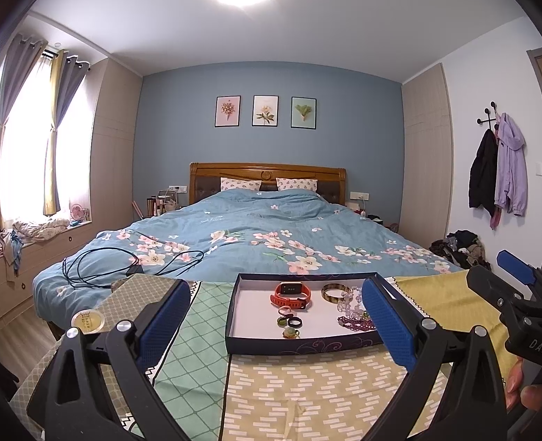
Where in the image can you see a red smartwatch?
(292, 294)

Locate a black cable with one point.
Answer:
(109,266)

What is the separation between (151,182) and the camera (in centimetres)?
247.9

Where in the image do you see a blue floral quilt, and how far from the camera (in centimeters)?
(256,234), 92.0 centimeters

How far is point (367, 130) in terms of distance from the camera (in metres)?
2.308

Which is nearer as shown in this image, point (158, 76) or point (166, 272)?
point (166, 272)

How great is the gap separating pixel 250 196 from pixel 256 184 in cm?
24.8

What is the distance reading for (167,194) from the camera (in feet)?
8.115

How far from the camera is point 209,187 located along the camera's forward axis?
7.720 feet

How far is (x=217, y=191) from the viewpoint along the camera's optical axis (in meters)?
2.349

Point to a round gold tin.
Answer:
[87, 320]

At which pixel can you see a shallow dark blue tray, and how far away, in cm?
(238, 308), 34.1 cm

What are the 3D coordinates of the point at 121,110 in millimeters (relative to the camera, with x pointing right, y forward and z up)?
(-1893, 1939, 1374)

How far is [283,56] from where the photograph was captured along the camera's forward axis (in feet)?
6.676

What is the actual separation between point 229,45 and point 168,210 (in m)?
2.031

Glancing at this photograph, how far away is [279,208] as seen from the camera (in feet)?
6.082

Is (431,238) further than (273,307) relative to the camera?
Yes

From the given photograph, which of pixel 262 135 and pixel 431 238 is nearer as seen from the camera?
pixel 431 238

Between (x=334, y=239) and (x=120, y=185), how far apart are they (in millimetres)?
2573

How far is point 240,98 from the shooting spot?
7.435 ft

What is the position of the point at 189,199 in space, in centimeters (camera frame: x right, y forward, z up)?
(-98.3, 244.1, 25.0)

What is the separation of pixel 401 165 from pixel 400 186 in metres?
0.285

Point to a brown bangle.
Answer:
[335,294]
